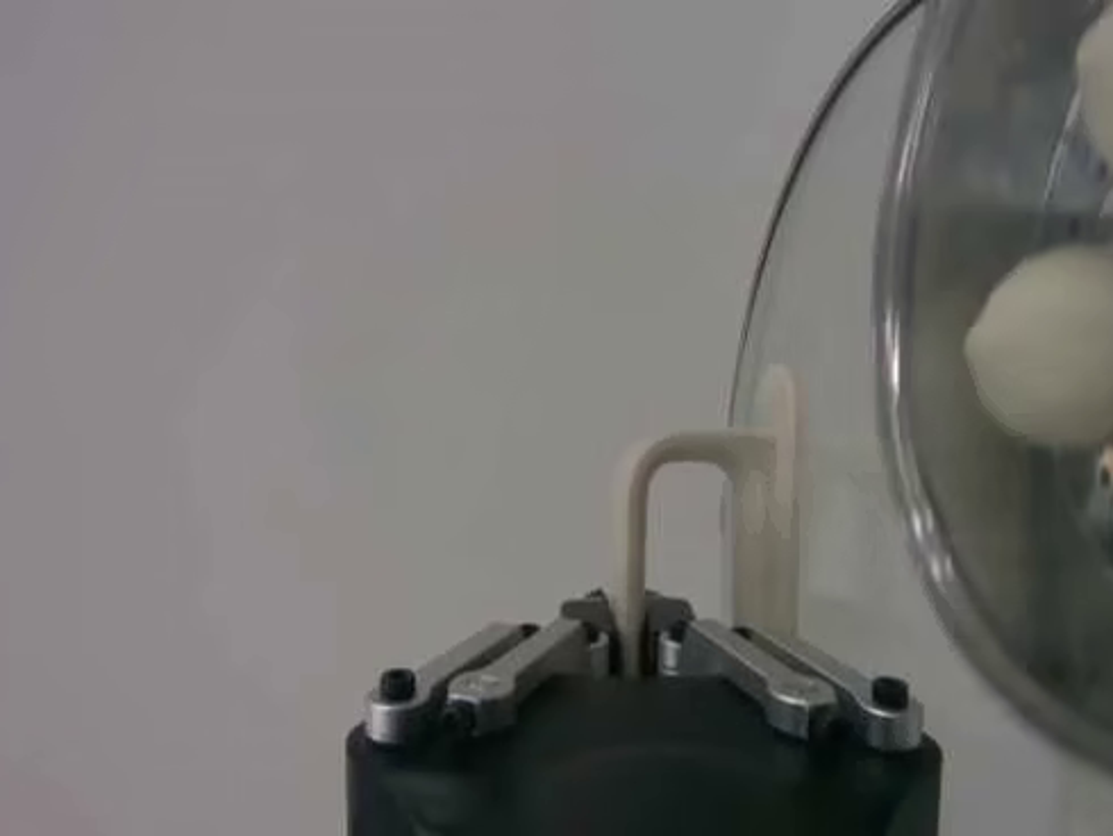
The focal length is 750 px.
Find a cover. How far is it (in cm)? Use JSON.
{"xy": [841, 344], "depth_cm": 51.2}
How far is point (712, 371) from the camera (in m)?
0.515
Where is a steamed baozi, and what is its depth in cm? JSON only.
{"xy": [1061, 344], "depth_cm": 28.2}
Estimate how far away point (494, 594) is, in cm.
50.9
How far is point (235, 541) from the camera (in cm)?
51.2
